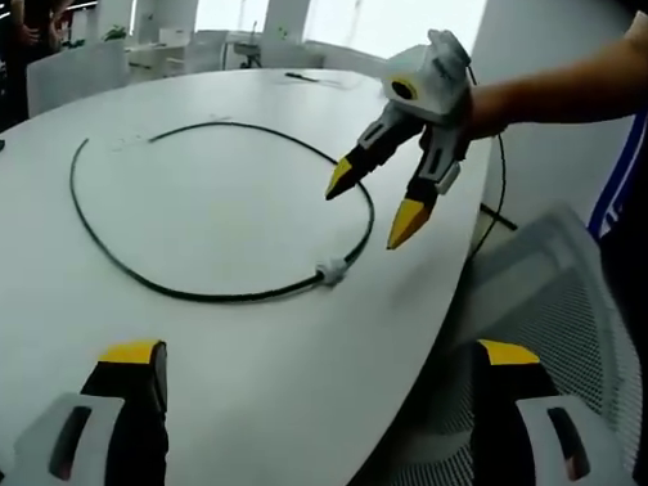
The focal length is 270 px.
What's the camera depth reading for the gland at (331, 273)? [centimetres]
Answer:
About 27.6 cm
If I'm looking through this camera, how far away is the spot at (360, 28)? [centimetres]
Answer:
About 208.6 cm
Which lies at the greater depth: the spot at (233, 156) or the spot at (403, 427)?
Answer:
The spot at (233, 156)
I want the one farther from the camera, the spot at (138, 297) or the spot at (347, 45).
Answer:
The spot at (347, 45)
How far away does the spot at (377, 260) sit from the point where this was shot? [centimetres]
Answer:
About 32.5 cm
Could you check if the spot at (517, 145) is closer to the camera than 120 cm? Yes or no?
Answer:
No
